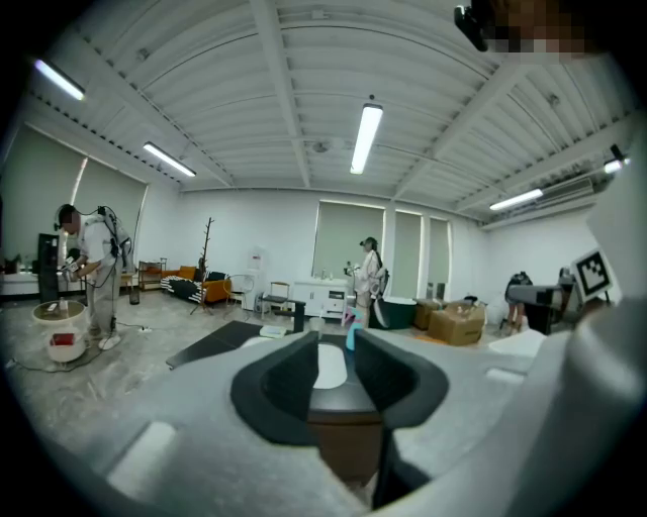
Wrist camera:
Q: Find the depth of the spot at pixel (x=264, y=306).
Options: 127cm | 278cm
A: 278cm
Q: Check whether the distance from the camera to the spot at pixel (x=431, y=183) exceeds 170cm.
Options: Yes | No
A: Yes
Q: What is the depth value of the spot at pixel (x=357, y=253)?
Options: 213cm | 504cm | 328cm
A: 328cm
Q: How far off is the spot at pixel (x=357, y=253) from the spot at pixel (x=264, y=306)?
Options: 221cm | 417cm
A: 221cm
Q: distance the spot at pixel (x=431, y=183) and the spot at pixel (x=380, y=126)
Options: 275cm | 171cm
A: 171cm
